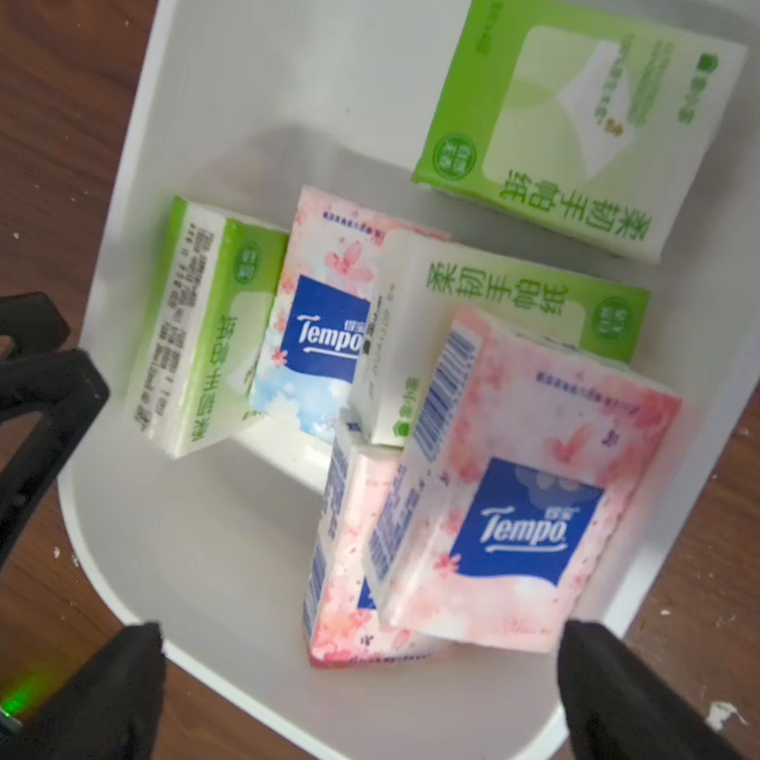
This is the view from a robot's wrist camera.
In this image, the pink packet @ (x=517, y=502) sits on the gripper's right.
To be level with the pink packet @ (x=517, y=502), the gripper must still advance 1.5 in.
